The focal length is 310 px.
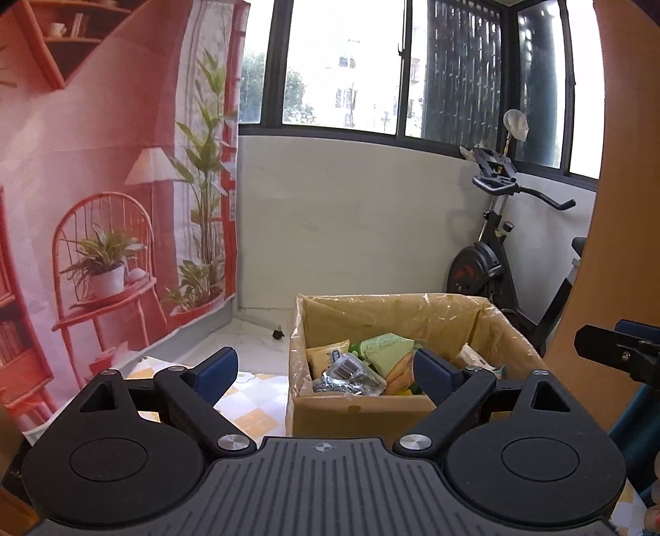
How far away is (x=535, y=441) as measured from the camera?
0.05 metres

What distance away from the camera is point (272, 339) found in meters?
1.53

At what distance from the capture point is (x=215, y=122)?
1.09 meters

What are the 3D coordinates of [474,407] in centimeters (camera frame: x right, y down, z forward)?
(4.1, 3.5, 7.4)

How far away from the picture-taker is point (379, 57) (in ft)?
4.70

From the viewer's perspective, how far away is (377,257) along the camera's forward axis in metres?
1.74

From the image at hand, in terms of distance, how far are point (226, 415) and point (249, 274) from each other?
129.5 centimetres

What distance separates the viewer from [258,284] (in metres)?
1.72

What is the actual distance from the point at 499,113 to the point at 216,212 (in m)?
1.83

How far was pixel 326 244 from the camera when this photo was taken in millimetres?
1679

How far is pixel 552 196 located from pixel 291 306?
1.54 metres

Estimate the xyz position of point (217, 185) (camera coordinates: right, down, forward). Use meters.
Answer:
(-0.473, -0.406, 1.221)

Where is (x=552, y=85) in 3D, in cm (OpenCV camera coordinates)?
(132.7, -114.9, 117.1)

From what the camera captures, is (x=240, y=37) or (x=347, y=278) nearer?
(x=240, y=37)

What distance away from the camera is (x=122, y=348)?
0.90m

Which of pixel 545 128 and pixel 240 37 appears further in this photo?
pixel 545 128

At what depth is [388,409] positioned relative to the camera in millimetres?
237

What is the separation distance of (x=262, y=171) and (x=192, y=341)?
91.3 cm

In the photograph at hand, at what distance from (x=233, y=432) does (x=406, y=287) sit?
6.013ft

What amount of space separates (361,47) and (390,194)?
3.007ft

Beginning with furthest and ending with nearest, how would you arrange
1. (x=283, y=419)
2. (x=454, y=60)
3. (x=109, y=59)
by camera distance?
1. (x=454, y=60)
2. (x=109, y=59)
3. (x=283, y=419)

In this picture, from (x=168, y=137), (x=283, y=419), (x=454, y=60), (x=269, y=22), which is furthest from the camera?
(x=454, y=60)

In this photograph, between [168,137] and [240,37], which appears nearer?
[168,137]
